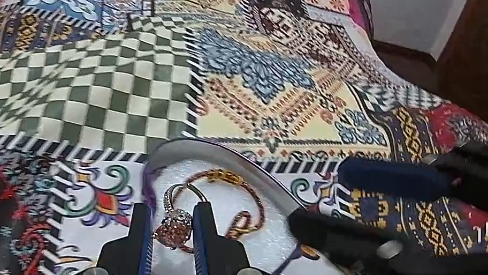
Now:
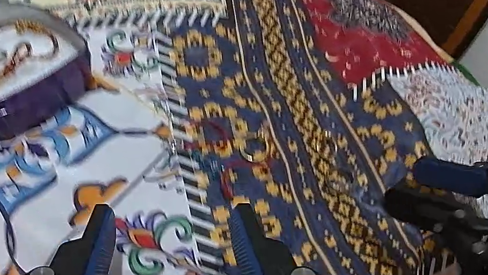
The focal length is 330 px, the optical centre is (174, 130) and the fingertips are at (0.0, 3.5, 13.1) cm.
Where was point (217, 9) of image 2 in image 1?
[385, 155]
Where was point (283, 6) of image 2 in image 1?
[425, 144]
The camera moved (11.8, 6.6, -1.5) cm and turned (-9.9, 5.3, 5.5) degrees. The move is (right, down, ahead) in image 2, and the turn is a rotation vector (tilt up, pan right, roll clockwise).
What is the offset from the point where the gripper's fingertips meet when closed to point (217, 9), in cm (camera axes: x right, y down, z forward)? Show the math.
In image 1: (385, 155)
Lens distortion: too large to triangulate
Depth by eye ≈ 26.7 cm
Right of the camera ≈ 3.7 cm
Down from the camera ≈ -10.3 cm
Offset = (right, down, depth) - fingertips = (3.7, -10.3, 26.7) - (0.0, 3.5, 13.1) = (3.7, -13.8, 13.6) cm
Would the fingertips close on that exact spot? no
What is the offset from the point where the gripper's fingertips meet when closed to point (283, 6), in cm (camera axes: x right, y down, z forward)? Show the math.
In image 1: (425, 144)
Lens distortion: too large to triangulate
Depth by eye ≈ 29.4 cm
Right of the camera ≈ 10.7 cm
Down from the camera ≈ -12.2 cm
Offset = (right, down, depth) - fingertips = (10.7, -12.2, 29.4) - (0.0, 3.5, 13.1) = (10.7, -15.7, 16.3) cm
Would the fingertips close on that exact spot? no
